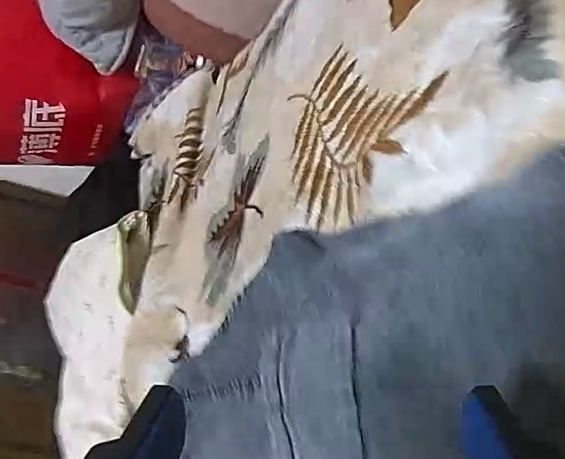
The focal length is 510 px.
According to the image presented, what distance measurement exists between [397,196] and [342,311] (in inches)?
2.60

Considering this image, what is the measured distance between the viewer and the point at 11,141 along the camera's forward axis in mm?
762

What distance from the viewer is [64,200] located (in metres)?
1.441

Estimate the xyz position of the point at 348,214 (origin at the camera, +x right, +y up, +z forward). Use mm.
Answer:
(40, 9, 305)

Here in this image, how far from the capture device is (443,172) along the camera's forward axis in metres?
0.239

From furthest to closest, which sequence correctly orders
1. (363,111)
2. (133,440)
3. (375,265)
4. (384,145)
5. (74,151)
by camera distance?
(74,151)
(363,111)
(384,145)
(375,265)
(133,440)

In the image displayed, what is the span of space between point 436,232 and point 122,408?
0.583 meters

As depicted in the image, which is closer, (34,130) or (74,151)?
(34,130)

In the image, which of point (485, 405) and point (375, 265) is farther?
point (375, 265)

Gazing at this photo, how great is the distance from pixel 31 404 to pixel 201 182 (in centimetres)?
94.2

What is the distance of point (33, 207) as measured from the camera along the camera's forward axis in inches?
54.69

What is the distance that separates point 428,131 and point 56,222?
1.377m

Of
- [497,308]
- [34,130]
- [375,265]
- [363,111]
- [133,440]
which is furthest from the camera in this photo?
[34,130]

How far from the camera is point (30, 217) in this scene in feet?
4.513

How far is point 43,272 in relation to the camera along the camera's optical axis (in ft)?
4.404

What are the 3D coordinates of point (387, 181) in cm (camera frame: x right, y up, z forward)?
(5.6, 2.6, 26.7)

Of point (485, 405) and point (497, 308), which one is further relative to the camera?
point (497, 308)

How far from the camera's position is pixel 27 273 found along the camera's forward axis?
1320 mm

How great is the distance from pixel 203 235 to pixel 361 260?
1.107ft

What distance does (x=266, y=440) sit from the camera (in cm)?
27.9

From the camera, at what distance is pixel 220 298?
0.445 m

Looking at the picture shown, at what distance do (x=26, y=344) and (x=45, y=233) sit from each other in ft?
1.086

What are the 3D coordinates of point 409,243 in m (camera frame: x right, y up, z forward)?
(0.054, -0.006, 0.212)
